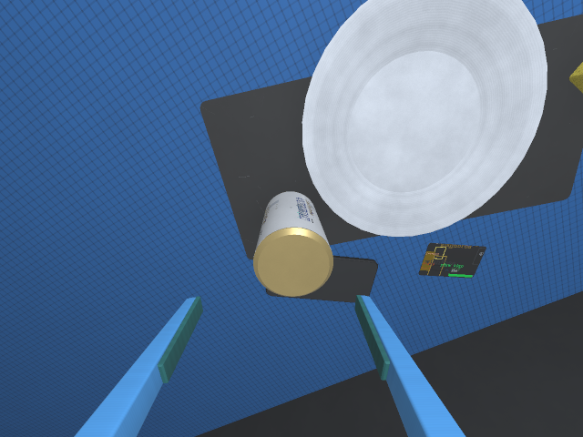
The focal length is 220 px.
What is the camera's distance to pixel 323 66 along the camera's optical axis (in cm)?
21.7

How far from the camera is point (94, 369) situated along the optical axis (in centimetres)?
38.5

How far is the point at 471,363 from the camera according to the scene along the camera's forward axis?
0.461 metres

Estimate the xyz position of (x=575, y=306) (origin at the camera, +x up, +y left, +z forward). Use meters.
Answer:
(-0.181, -0.586, 0.456)

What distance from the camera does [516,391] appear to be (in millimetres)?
397

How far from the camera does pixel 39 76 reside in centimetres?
23.0

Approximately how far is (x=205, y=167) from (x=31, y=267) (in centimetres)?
29.4

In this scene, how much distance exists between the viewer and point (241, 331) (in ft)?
1.192

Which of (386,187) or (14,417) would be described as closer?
(386,187)

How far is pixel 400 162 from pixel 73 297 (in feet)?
1.631

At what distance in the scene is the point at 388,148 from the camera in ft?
0.856

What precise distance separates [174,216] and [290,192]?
0.155m

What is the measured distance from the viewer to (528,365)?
417 mm

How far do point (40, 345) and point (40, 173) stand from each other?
0.987ft

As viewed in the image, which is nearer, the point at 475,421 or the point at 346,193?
the point at 346,193

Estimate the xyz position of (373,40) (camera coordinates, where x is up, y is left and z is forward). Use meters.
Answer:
(0.174, -0.080, 0.216)

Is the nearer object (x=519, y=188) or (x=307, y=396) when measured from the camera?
(x=519, y=188)
